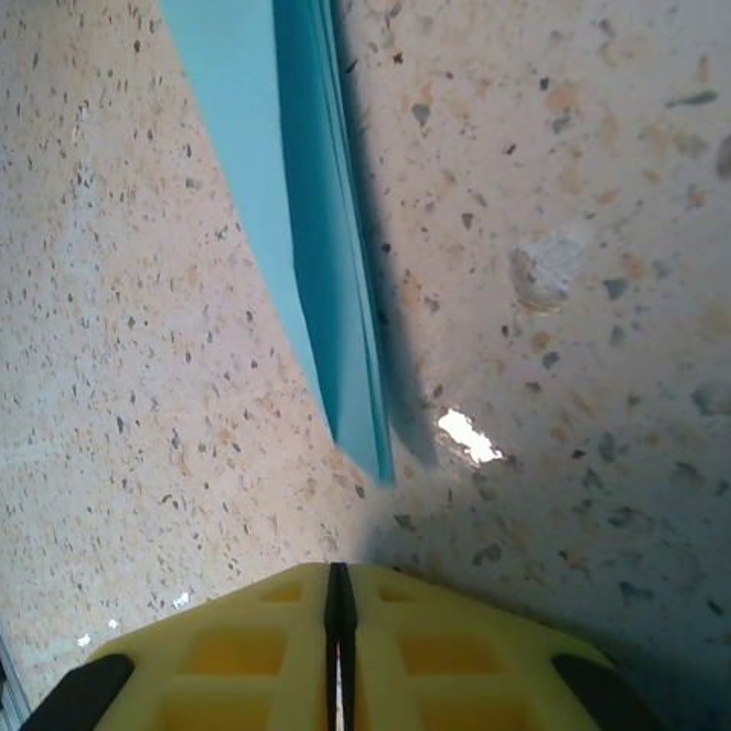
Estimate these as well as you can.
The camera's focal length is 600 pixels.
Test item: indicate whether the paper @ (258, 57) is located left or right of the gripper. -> Horizontally, the paper @ (258, 57) is offset from the gripper to the left.
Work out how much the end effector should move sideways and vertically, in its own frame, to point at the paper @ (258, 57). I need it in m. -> The alignment correction needed for the paper @ (258, 57) in the gripper's frame is 0.013 meters left and 0.075 meters up.
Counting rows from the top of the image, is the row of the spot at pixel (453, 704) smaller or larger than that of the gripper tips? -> The row number is larger for the spot at pixel (453, 704).
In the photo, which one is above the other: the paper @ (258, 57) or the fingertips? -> In the photo, the paper @ (258, 57) is above the fingertips.
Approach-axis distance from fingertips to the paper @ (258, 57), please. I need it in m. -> To be level with the paper @ (258, 57), the gripper must still advance 0.034 meters.
